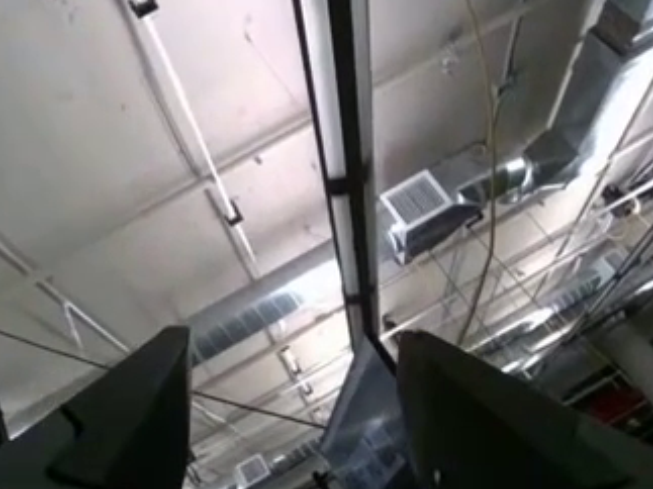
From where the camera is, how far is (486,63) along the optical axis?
11.819 ft

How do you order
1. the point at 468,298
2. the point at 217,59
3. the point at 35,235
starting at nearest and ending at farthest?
the point at 217,59 < the point at 35,235 < the point at 468,298

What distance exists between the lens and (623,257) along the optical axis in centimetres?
623.1

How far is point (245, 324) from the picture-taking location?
4.356 metres

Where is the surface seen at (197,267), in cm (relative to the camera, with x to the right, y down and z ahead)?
(-75.2, 13.4, 372.7)

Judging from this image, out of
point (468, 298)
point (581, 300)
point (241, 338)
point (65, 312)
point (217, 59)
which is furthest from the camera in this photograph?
point (581, 300)

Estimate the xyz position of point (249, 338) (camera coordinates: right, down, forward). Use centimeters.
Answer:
(-56.4, 67.6, 469.7)

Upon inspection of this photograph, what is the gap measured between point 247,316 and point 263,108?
1.734 metres

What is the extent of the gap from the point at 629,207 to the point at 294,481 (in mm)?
3665

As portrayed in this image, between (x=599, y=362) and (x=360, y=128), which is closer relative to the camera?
(x=360, y=128)

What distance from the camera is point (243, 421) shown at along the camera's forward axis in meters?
5.585

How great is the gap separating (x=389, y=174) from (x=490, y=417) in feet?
13.136

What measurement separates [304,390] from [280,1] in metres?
3.829

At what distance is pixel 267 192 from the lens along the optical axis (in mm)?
3487

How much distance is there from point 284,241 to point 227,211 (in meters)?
0.616

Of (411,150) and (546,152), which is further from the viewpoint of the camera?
(546,152)

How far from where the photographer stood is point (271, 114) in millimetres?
3038

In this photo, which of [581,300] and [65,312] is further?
[581,300]

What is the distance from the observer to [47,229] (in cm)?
293.3

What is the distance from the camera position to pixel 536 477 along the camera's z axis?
2.77 inches

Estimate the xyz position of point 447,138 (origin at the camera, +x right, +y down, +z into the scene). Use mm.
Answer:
(702, -630, 4035)

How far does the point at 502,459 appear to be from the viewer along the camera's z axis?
0.251ft

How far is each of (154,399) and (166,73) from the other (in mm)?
2644
